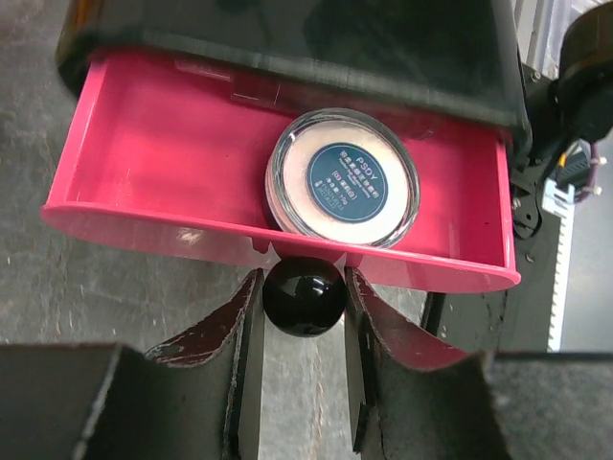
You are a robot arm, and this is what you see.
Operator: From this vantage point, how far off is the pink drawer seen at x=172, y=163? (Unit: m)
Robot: 0.154 m
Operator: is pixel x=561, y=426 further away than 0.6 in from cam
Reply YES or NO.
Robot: YES
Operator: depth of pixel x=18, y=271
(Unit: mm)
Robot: 245 mm
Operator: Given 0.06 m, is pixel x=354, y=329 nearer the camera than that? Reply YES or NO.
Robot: NO
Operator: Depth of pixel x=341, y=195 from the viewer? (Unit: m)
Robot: 0.145 m
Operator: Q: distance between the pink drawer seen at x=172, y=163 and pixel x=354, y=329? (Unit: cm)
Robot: 10.7 cm
